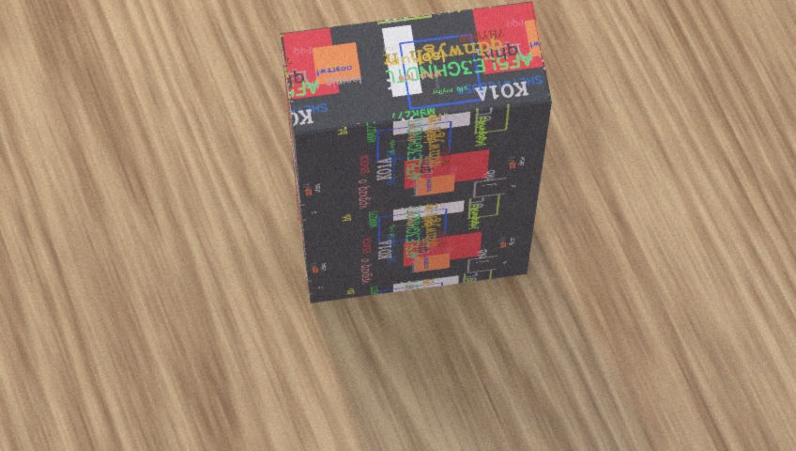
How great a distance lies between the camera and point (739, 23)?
100.2cm

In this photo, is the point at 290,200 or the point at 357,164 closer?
the point at 357,164

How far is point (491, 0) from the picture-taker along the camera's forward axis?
39.64 inches

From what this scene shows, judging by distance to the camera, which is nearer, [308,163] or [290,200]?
[308,163]

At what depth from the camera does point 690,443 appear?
92.5 cm

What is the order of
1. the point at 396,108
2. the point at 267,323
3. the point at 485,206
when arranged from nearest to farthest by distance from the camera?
the point at 396,108
the point at 485,206
the point at 267,323

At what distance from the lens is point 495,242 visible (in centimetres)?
91.6

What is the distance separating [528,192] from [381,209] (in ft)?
0.191

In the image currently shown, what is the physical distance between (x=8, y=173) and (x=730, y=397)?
1.064 feet

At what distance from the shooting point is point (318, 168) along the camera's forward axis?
32.51 inches

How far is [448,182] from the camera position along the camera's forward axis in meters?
0.854

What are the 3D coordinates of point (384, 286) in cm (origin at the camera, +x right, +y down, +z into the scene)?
(-0.6, 2.5, 94.2)

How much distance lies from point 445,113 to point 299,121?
5.2 cm

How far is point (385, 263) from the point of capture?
0.920 m

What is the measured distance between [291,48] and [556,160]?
0.659ft

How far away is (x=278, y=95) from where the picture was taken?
0.988m

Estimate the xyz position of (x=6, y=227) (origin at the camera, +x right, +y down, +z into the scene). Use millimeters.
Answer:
(-169, 1, 963)
